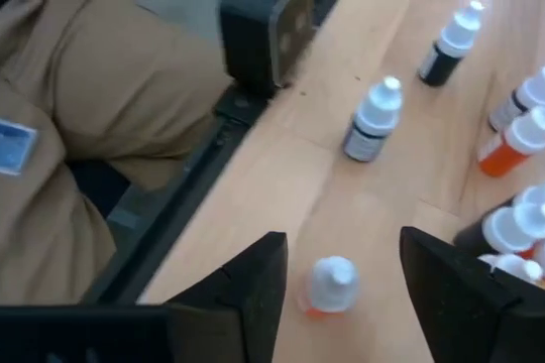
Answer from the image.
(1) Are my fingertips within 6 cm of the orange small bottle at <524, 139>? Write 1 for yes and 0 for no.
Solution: 0
